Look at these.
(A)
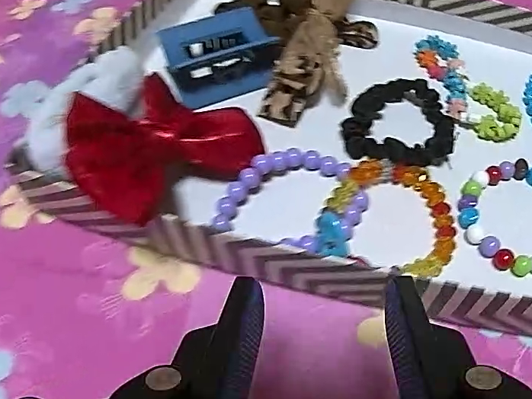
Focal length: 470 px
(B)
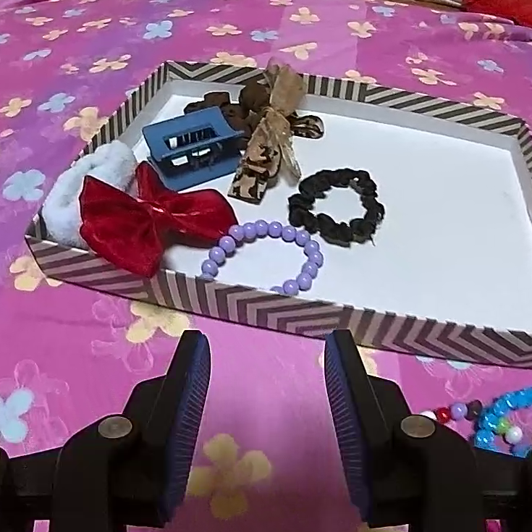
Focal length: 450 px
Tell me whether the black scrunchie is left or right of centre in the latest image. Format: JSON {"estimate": "right"}
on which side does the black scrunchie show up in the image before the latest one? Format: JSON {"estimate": "right"}
